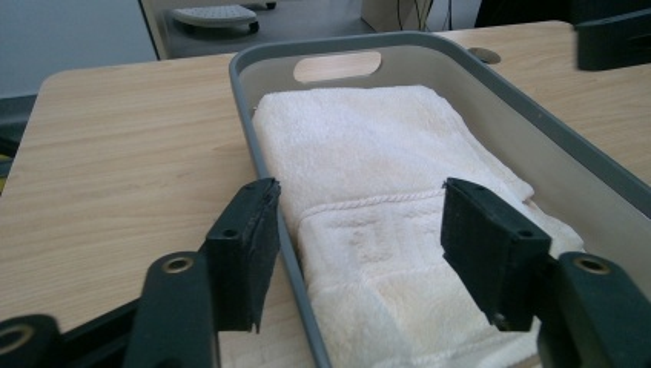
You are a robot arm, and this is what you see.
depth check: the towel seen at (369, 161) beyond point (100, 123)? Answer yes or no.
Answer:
No
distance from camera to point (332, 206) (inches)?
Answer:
The camera is 7.1 in from point (332, 206).
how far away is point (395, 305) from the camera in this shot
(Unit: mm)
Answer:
The camera is 153 mm from point (395, 305).
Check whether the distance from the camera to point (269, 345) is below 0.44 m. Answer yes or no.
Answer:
Yes
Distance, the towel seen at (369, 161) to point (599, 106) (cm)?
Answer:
It's about 37.2 cm.
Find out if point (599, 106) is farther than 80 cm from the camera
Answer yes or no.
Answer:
No
